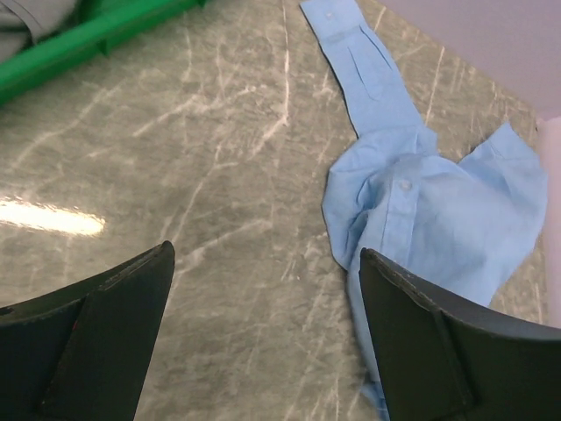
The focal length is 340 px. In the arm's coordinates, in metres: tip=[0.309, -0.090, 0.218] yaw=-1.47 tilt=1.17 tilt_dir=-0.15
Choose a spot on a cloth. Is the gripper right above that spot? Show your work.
Cloth: pixel (28, 21)
Where the gripper would land: (162, 271)
Gap right in the image ~ -0.122 m
Gap up in the image ~ 0.167 m
Image right, in the arm's axes = (cos(yaw), sin(yaw)) = (cos(-1.47), sin(-1.47)) = (0.101, -0.995)
Image up, in the arm's axes = (-sin(yaw), cos(yaw)) = (0.995, 0.101)
Move = gap right * image right + gap up * image up = -0.122 * (0.101, -0.995) + 0.167 * (0.995, 0.101) = (0.154, 0.138) m
Goal = tip + move = (0.309, -0.090) + (0.154, 0.138) = (0.463, 0.048) m
Distance to move = sqrt(0.154**2 + 0.138**2) = 0.207 m
Lined up (within 0.02 m)? 0.207 >= 0.02, so no
